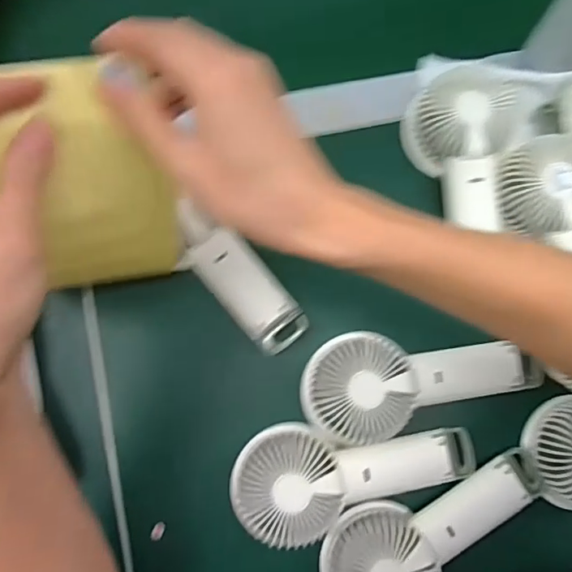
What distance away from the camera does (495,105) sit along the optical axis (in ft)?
1.36

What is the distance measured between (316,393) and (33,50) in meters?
0.41

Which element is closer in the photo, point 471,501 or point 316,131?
point 471,501

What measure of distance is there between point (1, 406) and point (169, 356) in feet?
0.67

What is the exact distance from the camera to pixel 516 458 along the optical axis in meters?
0.38

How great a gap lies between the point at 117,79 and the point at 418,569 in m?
0.37

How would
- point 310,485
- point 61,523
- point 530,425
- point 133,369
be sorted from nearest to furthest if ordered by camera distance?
point 61,523 < point 310,485 < point 530,425 < point 133,369

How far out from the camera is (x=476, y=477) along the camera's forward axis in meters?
0.37

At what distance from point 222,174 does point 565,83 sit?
1.102ft

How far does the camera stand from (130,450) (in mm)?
417

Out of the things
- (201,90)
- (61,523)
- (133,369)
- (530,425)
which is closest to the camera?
(201,90)

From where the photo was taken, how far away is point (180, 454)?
0.43m

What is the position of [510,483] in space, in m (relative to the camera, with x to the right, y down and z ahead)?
(0.169, 0.149, 0.366)

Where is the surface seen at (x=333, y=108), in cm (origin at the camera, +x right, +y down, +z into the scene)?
(4.1, -15.3, 44.8)

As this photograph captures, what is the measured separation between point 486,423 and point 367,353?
12.1 cm

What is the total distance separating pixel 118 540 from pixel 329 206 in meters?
0.32

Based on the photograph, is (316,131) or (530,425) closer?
(530,425)

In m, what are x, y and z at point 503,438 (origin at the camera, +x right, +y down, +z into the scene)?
(0.179, 0.126, 0.403)

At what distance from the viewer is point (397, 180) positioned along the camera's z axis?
45.5cm

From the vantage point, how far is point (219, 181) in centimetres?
25.1

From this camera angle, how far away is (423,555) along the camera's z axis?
0.35 m

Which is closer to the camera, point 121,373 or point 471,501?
point 471,501

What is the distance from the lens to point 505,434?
40.2 centimetres
